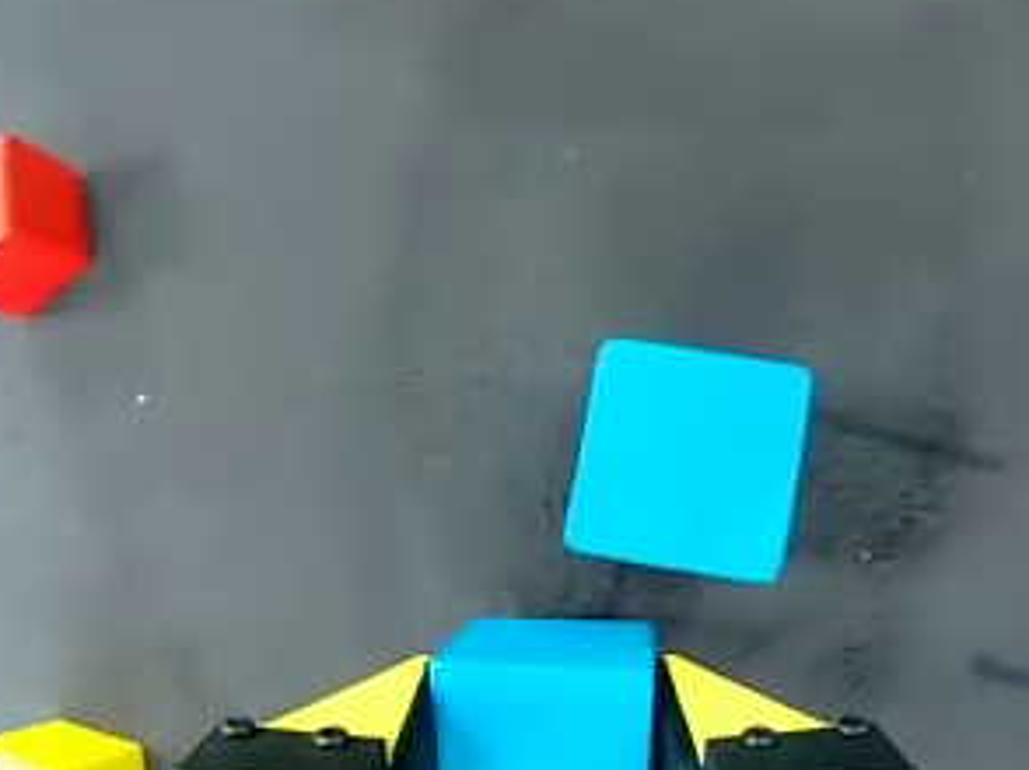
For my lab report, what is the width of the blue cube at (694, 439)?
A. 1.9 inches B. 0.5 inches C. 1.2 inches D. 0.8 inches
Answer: C
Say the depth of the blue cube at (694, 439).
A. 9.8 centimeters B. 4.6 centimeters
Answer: A
